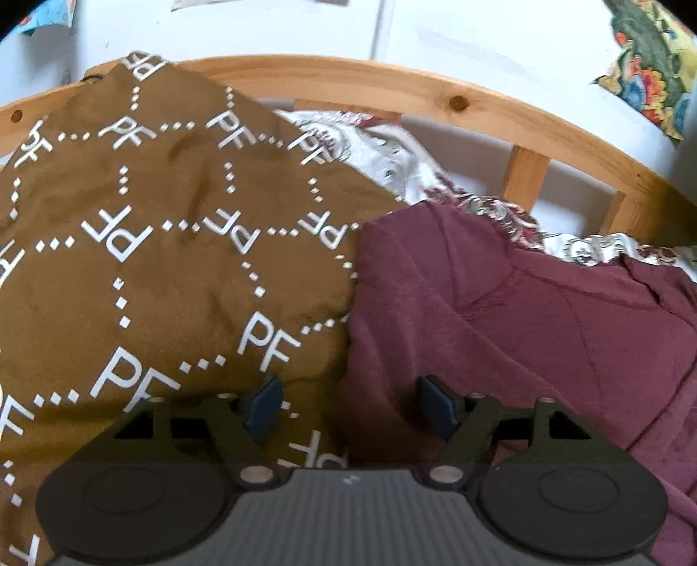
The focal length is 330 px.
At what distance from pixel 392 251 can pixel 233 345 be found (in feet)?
0.388

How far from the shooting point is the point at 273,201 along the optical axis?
203mm

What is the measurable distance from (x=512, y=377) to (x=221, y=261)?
16.9 cm

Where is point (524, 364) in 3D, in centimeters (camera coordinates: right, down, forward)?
(10.2, 3.6, 17.1)

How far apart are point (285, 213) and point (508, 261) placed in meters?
0.178

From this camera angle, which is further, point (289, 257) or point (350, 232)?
point (350, 232)

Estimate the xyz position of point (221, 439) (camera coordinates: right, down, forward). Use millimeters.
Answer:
(-33, 35, 73)

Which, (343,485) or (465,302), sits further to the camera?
(465,302)

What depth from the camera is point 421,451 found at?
13.4 cm

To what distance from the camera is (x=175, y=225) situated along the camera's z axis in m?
0.146

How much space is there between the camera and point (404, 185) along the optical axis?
0.285m

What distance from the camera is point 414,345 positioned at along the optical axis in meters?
0.166

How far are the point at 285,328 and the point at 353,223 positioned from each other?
0.353ft

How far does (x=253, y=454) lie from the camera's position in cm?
6.8

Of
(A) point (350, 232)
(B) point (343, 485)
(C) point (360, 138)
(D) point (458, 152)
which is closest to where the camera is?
(B) point (343, 485)

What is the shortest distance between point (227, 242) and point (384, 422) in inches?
4.84

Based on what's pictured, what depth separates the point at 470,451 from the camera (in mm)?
67

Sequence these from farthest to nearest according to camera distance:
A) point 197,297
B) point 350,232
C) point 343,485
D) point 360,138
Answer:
point 360,138 → point 350,232 → point 197,297 → point 343,485

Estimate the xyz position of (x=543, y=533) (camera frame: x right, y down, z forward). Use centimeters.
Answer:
(3.2, 3.8, 3.7)

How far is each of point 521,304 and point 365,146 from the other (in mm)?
195

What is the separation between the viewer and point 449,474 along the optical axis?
0.190ft

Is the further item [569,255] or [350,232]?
[569,255]

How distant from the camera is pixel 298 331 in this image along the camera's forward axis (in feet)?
0.583
